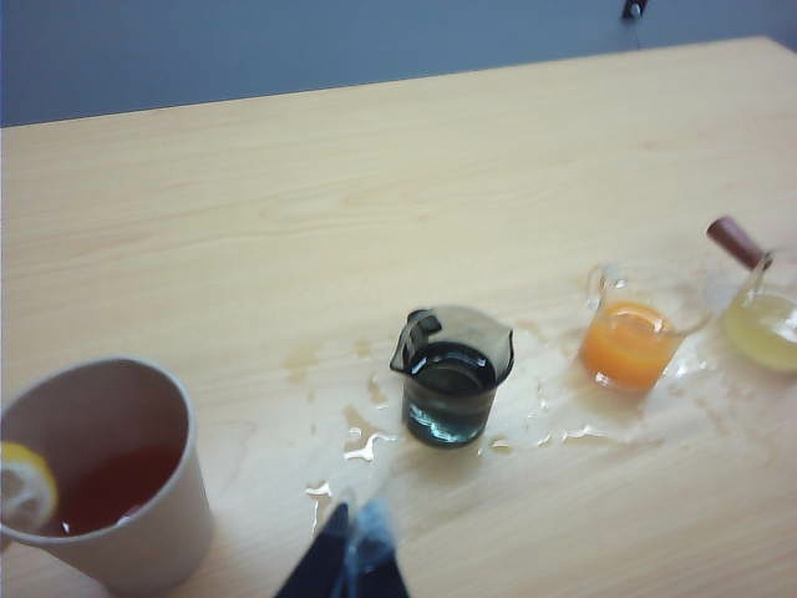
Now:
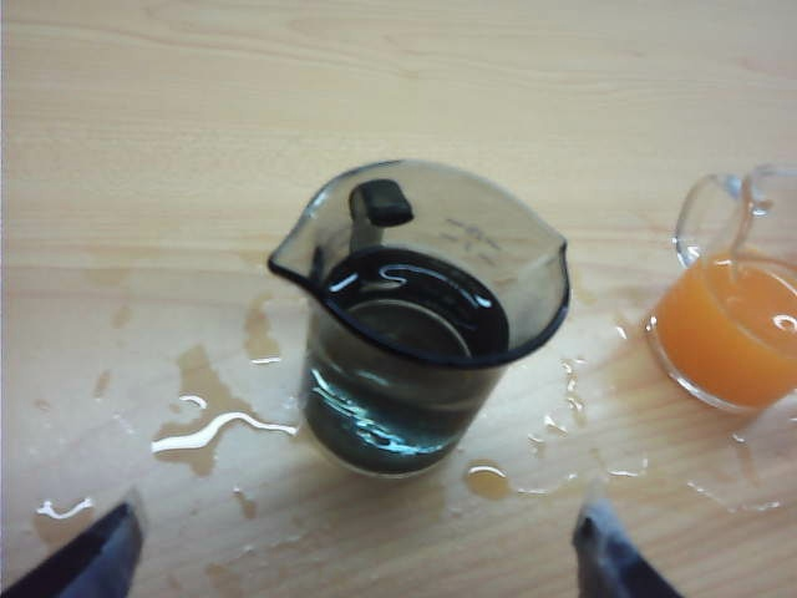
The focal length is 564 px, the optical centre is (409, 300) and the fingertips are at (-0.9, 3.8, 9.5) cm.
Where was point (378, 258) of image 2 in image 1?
[430, 349]
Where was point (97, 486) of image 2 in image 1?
[326, 475]
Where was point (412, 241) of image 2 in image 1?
[443, 338]
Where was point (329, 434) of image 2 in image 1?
[421, 435]
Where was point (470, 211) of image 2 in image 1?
[467, 321]
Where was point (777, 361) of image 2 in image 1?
[643, 361]
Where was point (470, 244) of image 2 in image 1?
[470, 336]
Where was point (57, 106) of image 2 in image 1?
[238, 290]
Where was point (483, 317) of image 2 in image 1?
[483, 367]
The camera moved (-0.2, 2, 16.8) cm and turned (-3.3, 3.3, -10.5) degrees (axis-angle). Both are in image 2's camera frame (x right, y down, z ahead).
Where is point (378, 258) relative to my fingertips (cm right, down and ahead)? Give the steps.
Match in image 1: (430, 349)
Lens distortion: small
Without the rotation = (430, 349) rotated by (3.3, -3.3, 10.5) degrees = (391, 317)
Shift in y = 317 − 258 = 59 px
Pixels from centre = 317 − 300 = 17 px
Depth = (focal length × move down − pixels from centre × move ahead) / shift = (564 × 2 − 17 × 16.8) / 59 = (1128 − 285.6) / 59 = 842.4 / 59 = 14.3 cm
Right of the camera = (x − centre x) × depth / focal length = (378 − 409) × 14.3 / 564 = -0.8 cm
Down from the camera = (y − centre y) × depth / focal length = (258 − 300) × 14.3 / 564 = -1.1 cm
Offset = (right, down, depth) − fingertips = (-0.8, -1.1, 14.3) − (-0.9, 3.8, 9.5) = (0.1, -4.9, 4.8) cm
If I closed now, would that point be between the fingertips? no
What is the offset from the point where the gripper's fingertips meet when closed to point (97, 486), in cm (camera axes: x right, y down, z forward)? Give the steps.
Match in image 1: (326, 475)
Lens distortion: small
Without the rotation = (326, 475) rotated by (3.3, -3.3, 10.5) degrees = (267, 421)
Shift in x = 267 − 97 = 170 px
Pixels from centre = 267 − 409 = -142 px
Depth = (focal length × move right − pixels from centre × move ahead) / shift = (564 × (-0.2) − (-142) × 16.8) / 170 = (-112.8 − (-2385.6)) / 170 = 2272.8 / 170 = 13.4 cm
Right of the camera = (x − centre x) × depth / focal length = (97 − 409) × 13.4 / 564 = -7.4 cm
Down from the camera = (y − centre y) × depth / focal length = (486 − 300) × 13.4 / 564 = 4.4 cm
Offset = (right, down, depth) − fingertips = (-7.4, 4.4, 13.4) − (-0.9, 3.8, 9.5) = (-6.5, 0.6, 3.9) cm
If I closed now, would that point be between the fingertips? no
